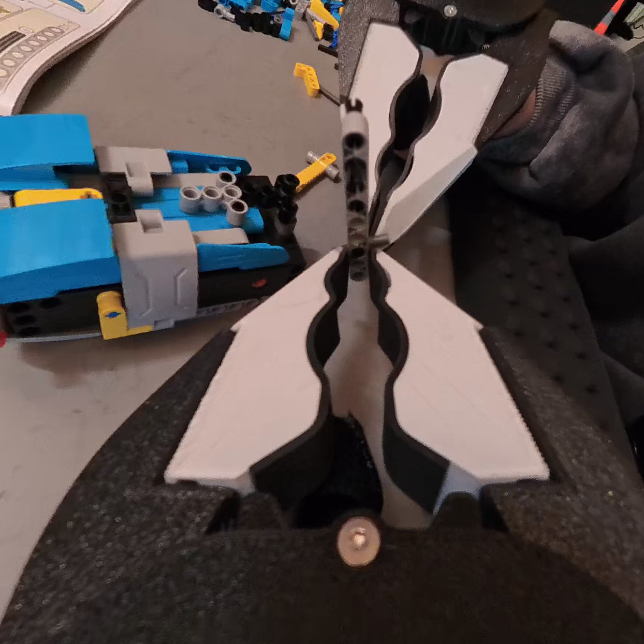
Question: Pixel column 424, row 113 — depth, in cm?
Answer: 18.4

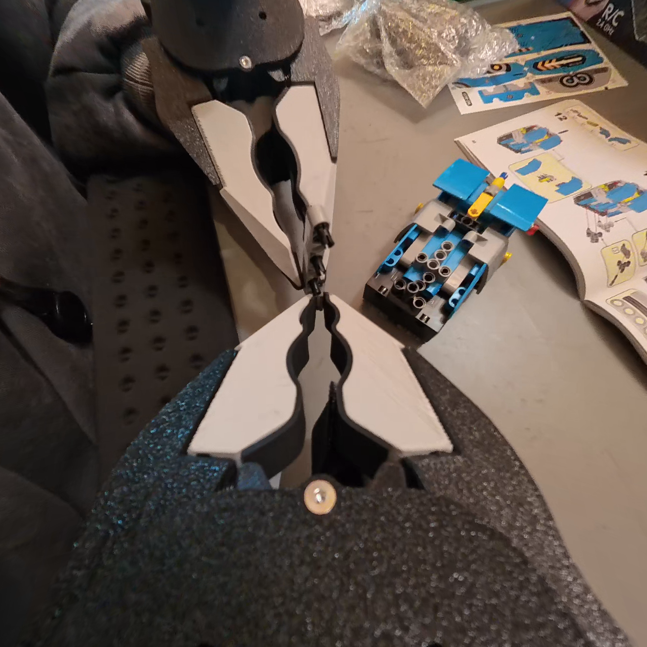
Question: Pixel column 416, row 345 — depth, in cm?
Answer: 20.0

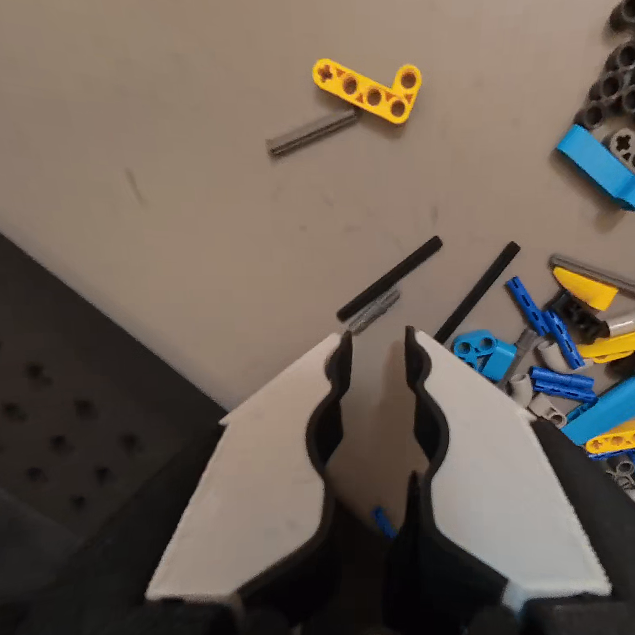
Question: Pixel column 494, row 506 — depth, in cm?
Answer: 6.8

